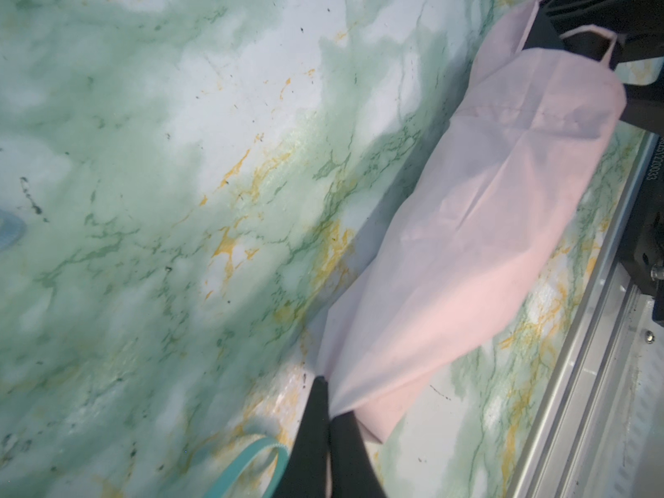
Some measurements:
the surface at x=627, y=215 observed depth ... 23.4 cm
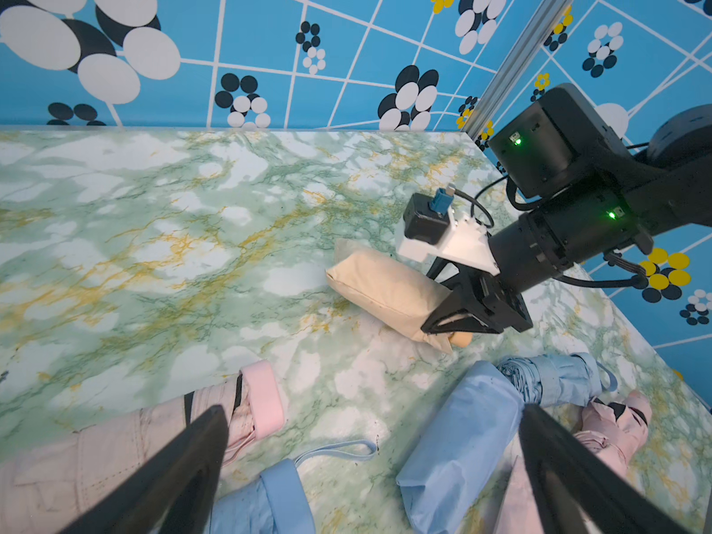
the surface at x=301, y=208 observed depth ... 40.9 cm
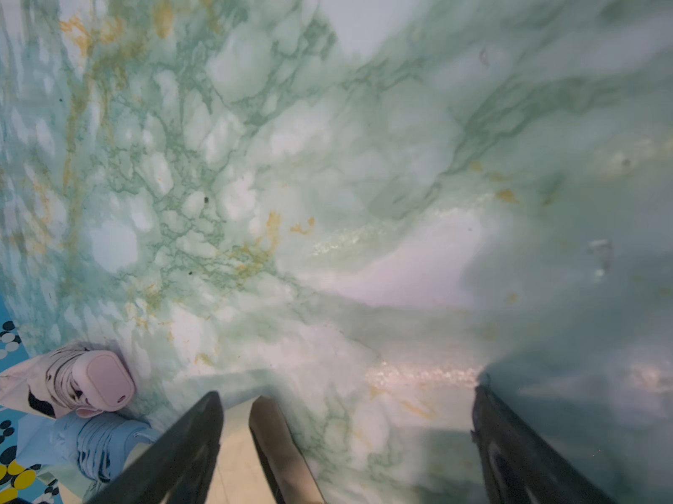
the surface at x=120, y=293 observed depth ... 21.7 cm
